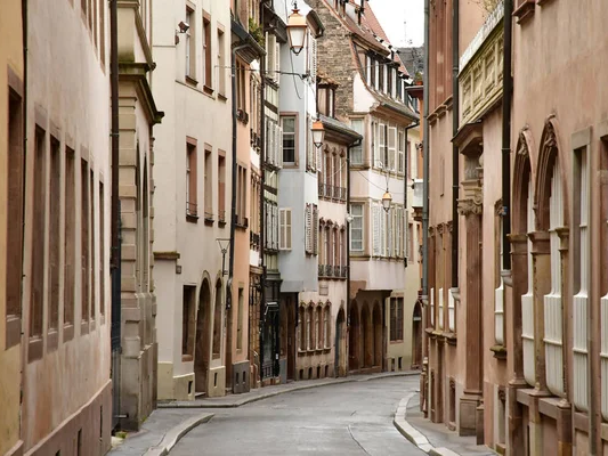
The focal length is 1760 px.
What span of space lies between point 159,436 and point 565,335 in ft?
39.1

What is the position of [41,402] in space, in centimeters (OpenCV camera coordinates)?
(-244, 163, 1632)

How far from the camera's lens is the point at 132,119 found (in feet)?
94.1

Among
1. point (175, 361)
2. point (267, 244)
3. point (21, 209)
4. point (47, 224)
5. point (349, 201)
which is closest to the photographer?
point (21, 209)

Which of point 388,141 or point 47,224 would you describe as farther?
point 388,141

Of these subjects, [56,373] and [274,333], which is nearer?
[56,373]

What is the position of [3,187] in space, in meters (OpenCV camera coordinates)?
(-2.16, -0.29, 12.66)

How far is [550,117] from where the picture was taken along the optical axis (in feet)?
59.8

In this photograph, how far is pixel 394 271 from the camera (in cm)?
7835

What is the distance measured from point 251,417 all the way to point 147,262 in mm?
4495

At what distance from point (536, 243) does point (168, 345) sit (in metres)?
21.5

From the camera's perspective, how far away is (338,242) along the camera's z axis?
72679 mm

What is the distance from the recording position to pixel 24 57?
14.0m

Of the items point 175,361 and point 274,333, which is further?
point 274,333

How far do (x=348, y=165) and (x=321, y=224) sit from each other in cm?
570

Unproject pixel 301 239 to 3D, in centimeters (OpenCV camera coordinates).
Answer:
(-8, 41, 6038)

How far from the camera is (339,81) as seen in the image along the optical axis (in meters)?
76.6

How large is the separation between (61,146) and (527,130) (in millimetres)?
5506

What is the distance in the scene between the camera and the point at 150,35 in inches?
1385

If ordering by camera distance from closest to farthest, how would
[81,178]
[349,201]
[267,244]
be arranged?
[81,178], [267,244], [349,201]

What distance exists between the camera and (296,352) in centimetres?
6382

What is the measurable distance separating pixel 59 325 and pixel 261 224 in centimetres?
3703

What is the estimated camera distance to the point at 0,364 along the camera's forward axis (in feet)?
41.9
